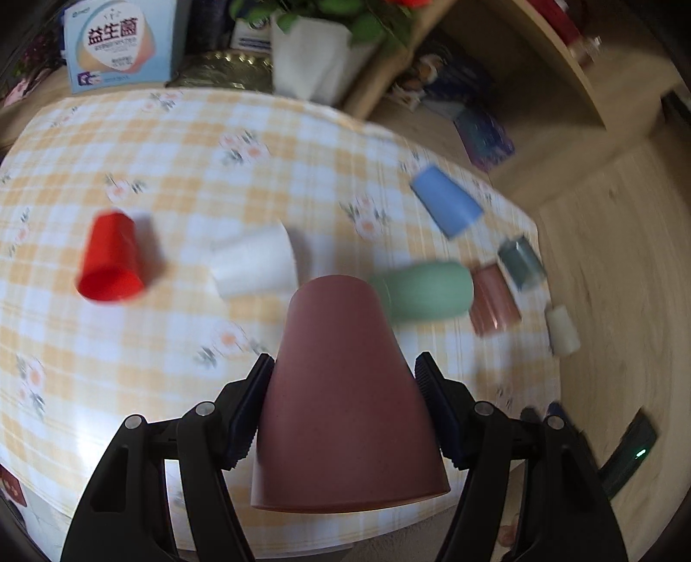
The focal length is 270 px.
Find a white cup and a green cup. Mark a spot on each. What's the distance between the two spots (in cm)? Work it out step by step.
White cup: at (255, 262), depth ≈ 19.6 cm
Green cup: at (426, 291), depth ≈ 25.2 cm
Gap in the image plane ≈ 15.0 cm
Depth gap = 25.2 - 19.6 = 5.6 cm
Straight-line distance = sqrt(gap in the image plane^2 + depth gap^2) = sqrt(15.0^2 + 5.6^2) = 16.0 cm
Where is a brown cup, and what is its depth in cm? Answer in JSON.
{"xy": [492, 311], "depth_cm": 30.8}
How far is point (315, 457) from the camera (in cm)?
6.1
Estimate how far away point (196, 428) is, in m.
0.062
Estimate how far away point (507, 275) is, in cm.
43.7
